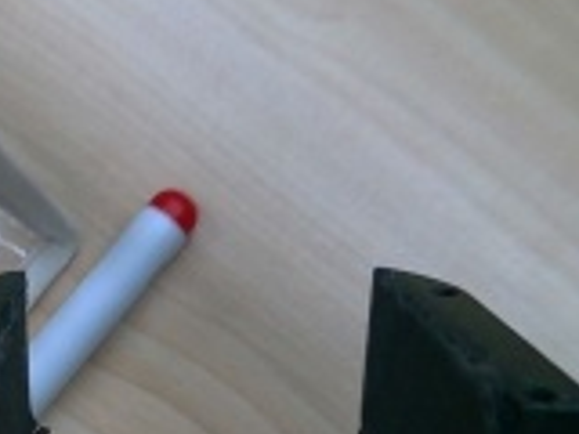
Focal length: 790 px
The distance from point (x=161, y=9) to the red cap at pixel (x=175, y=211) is 7.0 cm.
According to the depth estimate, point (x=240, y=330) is 22.0 cm from the camera.
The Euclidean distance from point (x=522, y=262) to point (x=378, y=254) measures 4.0 cm.
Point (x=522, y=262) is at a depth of 23.8 cm.
